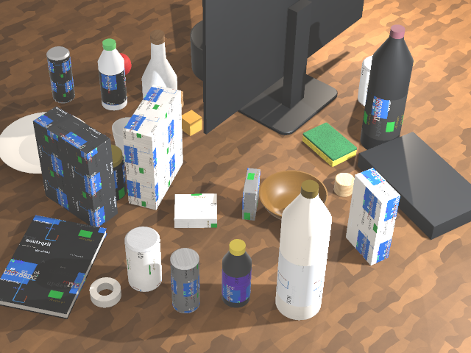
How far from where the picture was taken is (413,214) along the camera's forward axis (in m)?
1.927

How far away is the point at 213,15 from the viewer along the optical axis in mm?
1805

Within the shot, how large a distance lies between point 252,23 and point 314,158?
349 mm

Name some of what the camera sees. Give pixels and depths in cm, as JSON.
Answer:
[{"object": "can", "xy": [60, 74], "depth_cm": 214.5}]

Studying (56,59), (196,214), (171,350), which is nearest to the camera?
(171,350)

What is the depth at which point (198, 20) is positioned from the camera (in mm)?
2475

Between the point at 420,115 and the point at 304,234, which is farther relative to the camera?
the point at 420,115

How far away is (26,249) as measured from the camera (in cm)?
184.1

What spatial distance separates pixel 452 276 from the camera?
72.10 inches

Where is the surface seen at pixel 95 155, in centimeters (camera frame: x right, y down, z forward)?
(-27.2, -4.1, 178.4)

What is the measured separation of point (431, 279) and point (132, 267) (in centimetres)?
59.2

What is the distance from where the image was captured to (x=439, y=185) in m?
1.962

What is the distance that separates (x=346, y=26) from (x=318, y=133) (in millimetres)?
341

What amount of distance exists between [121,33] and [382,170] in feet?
2.751

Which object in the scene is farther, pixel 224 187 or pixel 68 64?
pixel 68 64

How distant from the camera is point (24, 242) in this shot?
1.855 meters

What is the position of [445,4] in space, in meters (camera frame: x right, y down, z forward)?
(0.585, -0.480, 2.558)

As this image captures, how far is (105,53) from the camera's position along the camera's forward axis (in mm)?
2099
